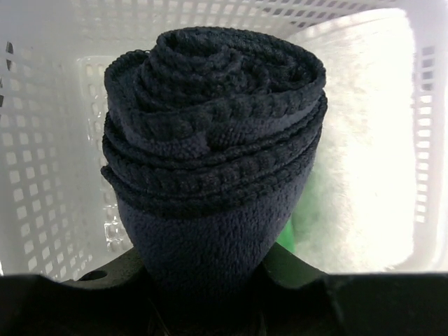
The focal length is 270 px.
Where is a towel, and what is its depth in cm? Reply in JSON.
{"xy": [217, 112], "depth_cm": 5.6}
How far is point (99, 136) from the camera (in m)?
0.232
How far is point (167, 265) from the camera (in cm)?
7.0
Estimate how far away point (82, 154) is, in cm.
21.4
